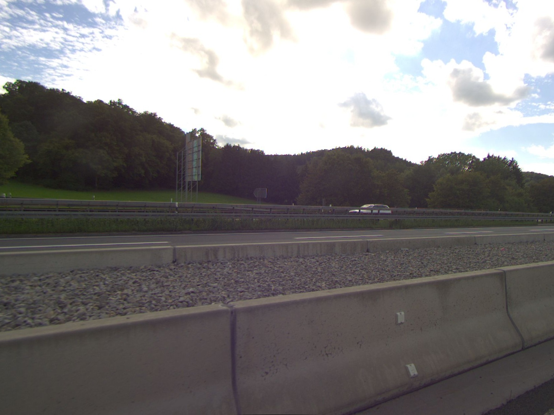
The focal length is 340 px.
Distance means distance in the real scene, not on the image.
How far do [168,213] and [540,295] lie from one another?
678 inches

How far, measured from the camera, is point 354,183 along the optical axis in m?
59.5

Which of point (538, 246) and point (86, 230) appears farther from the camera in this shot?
point (86, 230)

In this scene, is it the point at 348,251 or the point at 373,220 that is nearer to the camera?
the point at 348,251

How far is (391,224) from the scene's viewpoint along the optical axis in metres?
27.3

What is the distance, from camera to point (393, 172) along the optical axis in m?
59.9

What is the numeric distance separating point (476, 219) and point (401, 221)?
36.6 feet

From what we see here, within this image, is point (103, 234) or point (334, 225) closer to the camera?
point (103, 234)

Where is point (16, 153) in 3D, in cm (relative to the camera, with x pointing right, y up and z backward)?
(-2748, 554, -3609)

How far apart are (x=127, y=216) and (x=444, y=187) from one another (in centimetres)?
6743

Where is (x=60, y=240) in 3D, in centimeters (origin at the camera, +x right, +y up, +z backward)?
(-762, -113, -1201)

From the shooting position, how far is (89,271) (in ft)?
12.5

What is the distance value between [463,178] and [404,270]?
77834 mm

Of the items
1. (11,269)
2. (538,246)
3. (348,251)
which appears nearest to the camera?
(11,269)

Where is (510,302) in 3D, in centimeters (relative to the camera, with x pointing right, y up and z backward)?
(279, -109, -406)

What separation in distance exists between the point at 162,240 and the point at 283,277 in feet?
33.9

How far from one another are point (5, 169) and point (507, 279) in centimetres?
4238

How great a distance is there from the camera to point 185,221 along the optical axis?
63.3 feet

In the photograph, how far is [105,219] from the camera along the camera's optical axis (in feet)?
56.1

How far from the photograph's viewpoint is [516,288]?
4.19m

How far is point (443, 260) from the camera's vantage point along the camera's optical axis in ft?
18.0

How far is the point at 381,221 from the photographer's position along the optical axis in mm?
26962

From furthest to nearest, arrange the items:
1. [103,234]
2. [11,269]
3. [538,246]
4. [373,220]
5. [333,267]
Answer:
[373,220] → [103,234] → [538,246] → [333,267] → [11,269]
